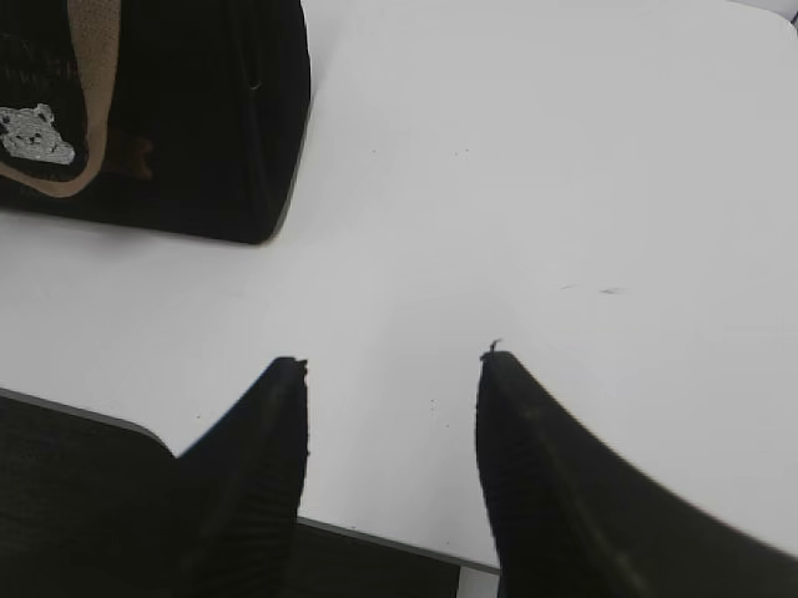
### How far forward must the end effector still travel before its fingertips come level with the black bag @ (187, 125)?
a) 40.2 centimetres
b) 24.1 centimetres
b

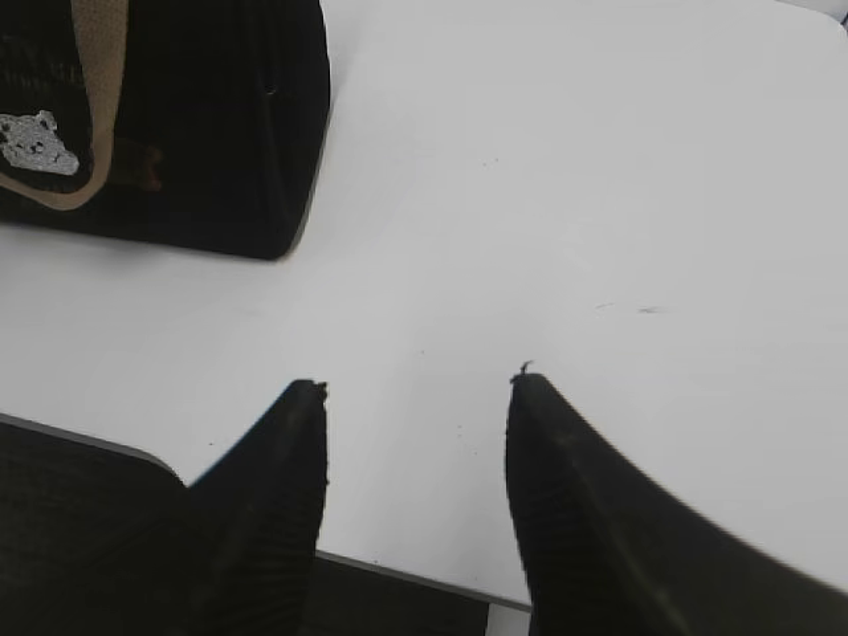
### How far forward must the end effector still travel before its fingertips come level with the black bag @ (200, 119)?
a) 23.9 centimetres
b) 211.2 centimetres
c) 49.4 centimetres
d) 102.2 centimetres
a

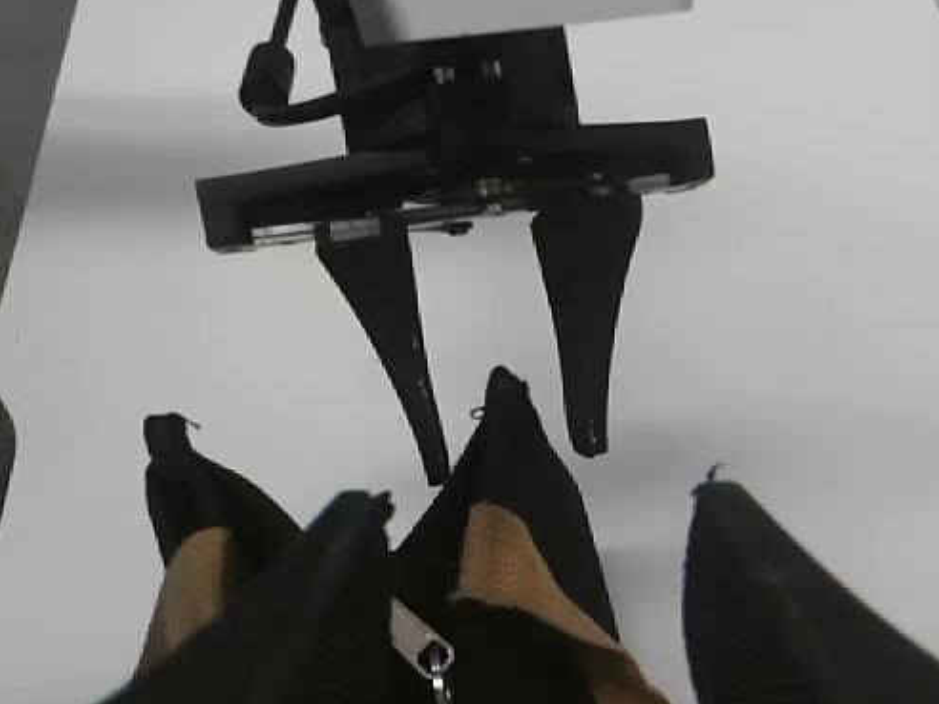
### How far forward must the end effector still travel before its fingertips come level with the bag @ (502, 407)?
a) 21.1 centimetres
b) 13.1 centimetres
b

